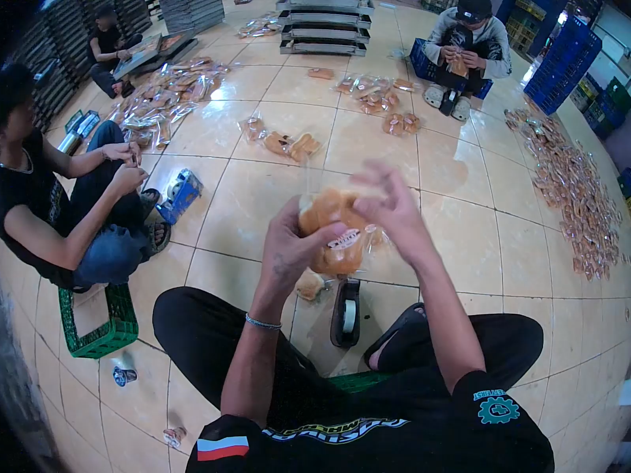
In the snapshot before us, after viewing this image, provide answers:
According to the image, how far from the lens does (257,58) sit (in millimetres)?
1306

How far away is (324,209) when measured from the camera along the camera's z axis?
30.5 cm

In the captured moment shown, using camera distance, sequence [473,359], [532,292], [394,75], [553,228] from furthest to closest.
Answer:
[394,75] → [553,228] → [532,292] → [473,359]

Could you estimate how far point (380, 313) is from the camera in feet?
2.380

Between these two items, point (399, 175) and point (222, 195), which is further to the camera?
point (222, 195)

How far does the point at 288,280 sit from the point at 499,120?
5.707 ft

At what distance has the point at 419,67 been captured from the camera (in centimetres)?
122.4

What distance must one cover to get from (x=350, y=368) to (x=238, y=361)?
1.611ft

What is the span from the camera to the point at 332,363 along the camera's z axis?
0.665 metres

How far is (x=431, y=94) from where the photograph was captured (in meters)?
1.121

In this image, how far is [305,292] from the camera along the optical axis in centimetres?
73.1

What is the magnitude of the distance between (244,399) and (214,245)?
1.994ft

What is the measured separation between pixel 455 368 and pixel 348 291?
41.0 centimetres

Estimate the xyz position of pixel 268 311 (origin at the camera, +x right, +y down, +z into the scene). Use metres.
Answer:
(-0.061, 0.096, 0.295)

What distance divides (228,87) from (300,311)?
4.125ft

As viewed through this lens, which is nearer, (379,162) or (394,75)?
(379,162)

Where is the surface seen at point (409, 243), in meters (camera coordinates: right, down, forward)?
(0.117, 0.009, 0.288)

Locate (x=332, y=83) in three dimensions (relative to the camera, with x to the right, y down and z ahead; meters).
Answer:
(0.076, -0.842, 1.137)

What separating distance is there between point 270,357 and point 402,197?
0.285 metres

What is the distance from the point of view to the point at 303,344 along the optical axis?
688 mm

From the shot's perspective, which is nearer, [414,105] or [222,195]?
[222,195]

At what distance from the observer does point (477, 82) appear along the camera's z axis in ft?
3.130

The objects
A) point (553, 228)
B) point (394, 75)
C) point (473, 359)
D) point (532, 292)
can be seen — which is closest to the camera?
point (473, 359)
